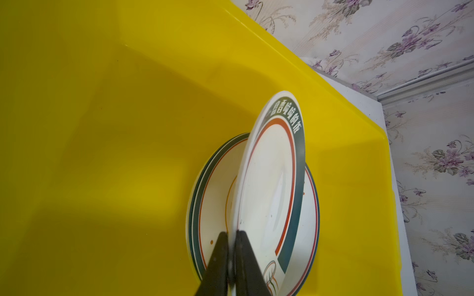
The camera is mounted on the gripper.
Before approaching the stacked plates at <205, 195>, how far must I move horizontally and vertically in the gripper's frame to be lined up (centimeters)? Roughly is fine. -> Left by 3 cm and down by 2 cm
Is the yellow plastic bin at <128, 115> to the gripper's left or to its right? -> Left
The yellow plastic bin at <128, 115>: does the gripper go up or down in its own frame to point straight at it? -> Up
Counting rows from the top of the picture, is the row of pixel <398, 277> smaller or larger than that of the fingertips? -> Larger
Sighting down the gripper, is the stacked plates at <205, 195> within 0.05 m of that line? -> Yep
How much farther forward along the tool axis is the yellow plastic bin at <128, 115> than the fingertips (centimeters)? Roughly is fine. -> 10 cm
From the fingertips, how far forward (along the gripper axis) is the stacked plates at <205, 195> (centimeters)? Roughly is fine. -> 6 cm
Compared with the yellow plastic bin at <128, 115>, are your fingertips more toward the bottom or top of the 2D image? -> Bottom
